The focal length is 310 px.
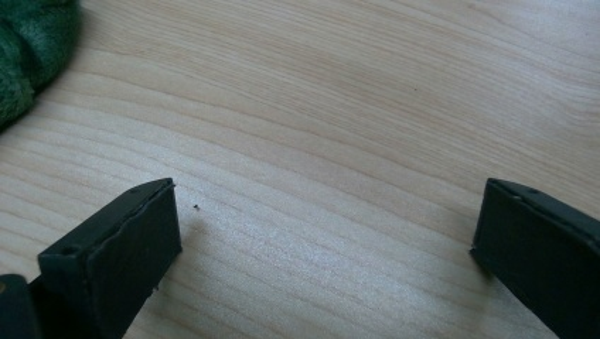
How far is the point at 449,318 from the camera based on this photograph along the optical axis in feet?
0.277

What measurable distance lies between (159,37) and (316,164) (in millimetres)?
95

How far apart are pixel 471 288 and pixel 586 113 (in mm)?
87

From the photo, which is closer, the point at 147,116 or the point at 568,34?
the point at 147,116

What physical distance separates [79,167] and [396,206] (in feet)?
0.358

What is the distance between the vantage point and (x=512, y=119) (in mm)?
115

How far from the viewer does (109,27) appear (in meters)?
0.140

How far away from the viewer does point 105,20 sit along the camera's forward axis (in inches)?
5.60

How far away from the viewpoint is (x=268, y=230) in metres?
0.096

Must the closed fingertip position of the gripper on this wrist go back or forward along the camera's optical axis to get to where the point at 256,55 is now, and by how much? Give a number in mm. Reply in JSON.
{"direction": "forward", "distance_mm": 18}

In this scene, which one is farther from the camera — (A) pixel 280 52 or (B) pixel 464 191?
(A) pixel 280 52

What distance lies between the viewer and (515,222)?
0.232 ft

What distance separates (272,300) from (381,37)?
0.116 m

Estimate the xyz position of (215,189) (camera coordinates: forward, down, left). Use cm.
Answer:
(10.2, 0.7, 2.8)

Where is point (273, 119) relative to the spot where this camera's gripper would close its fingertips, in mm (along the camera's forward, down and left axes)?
(3, -27, 18)

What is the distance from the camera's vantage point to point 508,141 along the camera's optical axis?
0.363 feet

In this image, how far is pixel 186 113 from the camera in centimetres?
11.7

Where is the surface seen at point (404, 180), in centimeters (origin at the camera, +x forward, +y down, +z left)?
(10.4, 0.3, -3.6)

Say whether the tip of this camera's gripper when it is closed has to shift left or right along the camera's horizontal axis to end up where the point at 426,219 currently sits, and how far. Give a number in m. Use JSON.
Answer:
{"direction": "right", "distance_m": 0.032}

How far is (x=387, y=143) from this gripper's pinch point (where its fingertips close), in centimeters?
2.9

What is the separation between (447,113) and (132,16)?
147 millimetres

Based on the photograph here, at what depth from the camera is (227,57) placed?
131 millimetres

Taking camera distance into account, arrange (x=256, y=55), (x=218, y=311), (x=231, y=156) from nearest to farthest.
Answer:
(x=218, y=311) < (x=231, y=156) < (x=256, y=55)

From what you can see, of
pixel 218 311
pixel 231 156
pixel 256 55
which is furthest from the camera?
pixel 256 55

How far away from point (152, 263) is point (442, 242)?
0.267 ft

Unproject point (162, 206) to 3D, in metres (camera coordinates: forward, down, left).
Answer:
(0.074, 0.009, 0.033)
